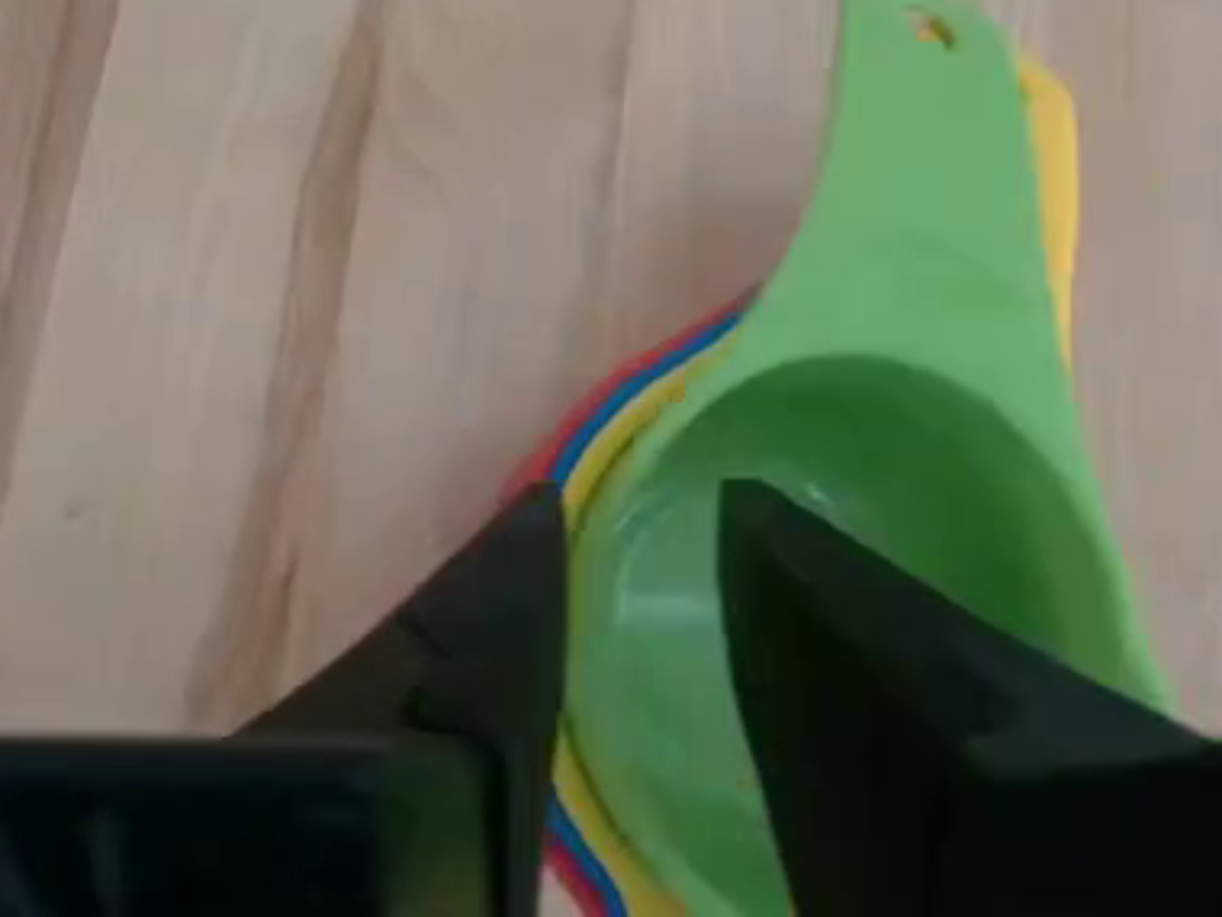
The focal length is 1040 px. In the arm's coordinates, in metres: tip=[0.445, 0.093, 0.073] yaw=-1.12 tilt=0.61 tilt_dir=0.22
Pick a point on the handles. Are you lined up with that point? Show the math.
Handles: at (635, 516)
Spot straight below the gripper: (627, 522)
Gap right in the picture ≈ 0.003 m
Gap up in the picture ≈ 0.001 m
Picture right, in the arm's axes = (cos(yaw), sin(yaw)) = (cos(-1.12), sin(-1.12)) = (0.436, -0.900)
Picture up, in the arm's axes = (-sin(yaw), cos(yaw)) = (0.900, 0.436)
Move = gap right × picture right + gap up × picture up = 0.003 × (0.436, -0.900) + 0.001 × (0.900, 0.436) = (0.002, -0.002) m
Goal = tip + move = (0.445, 0.093) + (0.002, -0.002) = (0.447, 0.091) m
Length of the move = √(0.002² + (-0.002)²) = 0.003 m
Lined up (within 0.02 m)? 0.003 < 0.02, so yes
